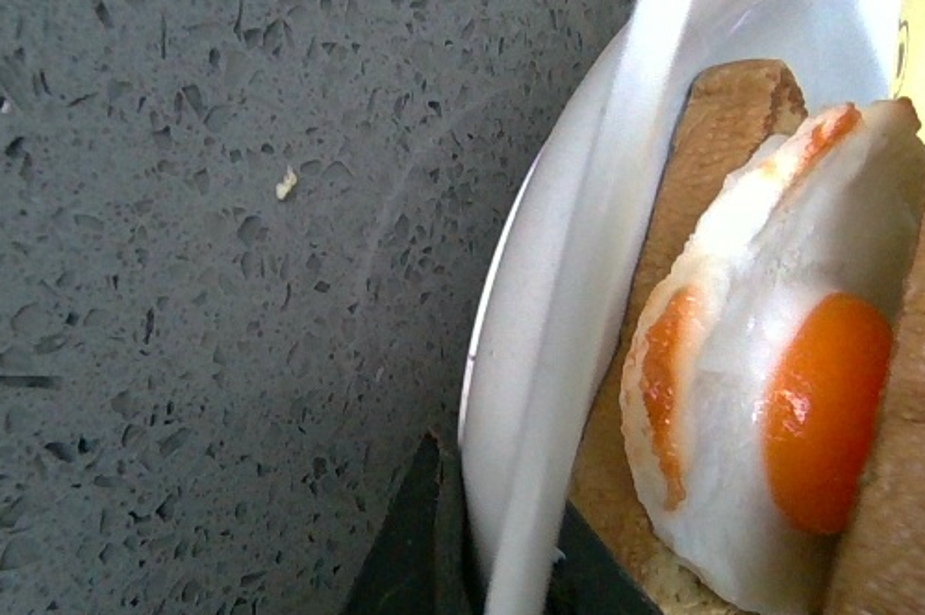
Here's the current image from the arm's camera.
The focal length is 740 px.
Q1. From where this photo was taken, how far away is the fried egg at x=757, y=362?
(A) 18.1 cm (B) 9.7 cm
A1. B

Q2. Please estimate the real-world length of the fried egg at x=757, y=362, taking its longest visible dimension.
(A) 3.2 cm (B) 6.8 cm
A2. B

